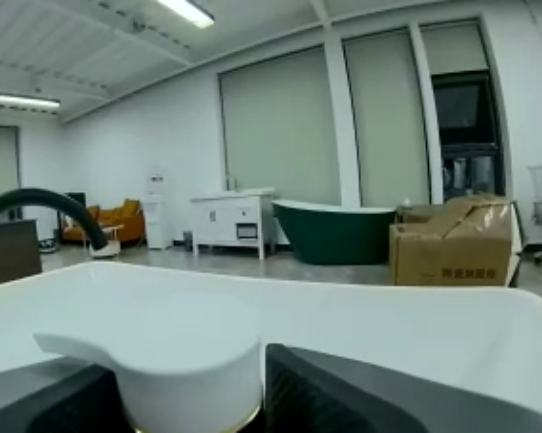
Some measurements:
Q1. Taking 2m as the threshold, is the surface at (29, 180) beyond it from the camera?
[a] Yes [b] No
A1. [a] Yes

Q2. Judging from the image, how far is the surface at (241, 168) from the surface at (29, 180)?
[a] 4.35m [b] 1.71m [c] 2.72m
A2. [a] 4.35m

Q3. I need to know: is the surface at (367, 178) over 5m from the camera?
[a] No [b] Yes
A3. [a] No

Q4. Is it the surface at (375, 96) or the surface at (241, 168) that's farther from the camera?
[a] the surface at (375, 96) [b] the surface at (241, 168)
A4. [b] the surface at (241, 168)

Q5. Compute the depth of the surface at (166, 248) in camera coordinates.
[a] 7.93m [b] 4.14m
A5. [b] 4.14m

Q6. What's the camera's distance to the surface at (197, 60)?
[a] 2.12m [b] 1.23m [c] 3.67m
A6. [c] 3.67m

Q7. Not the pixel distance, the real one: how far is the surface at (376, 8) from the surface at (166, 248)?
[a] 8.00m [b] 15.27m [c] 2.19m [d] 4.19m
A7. [d] 4.19m

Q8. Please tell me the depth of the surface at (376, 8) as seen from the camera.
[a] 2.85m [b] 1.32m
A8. [a] 2.85m

